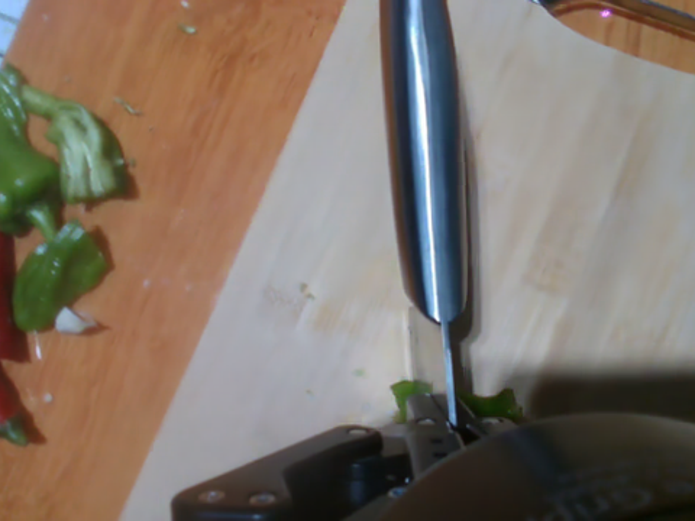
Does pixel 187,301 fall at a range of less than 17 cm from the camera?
Nope
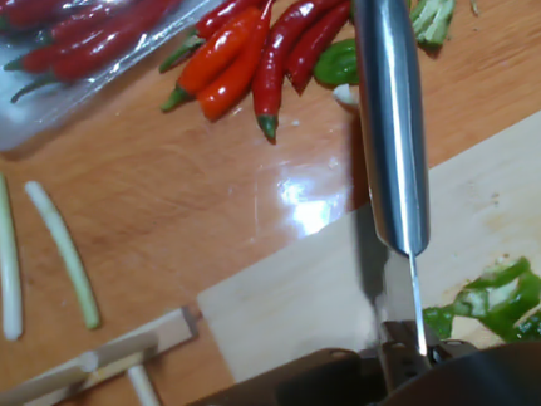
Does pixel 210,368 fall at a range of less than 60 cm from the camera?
Yep
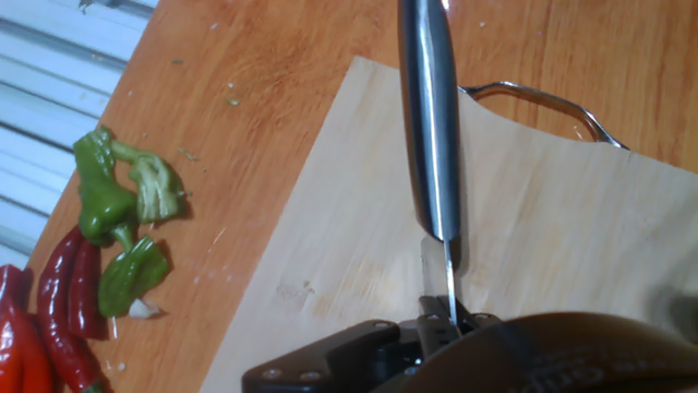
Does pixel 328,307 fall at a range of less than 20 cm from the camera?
Nope
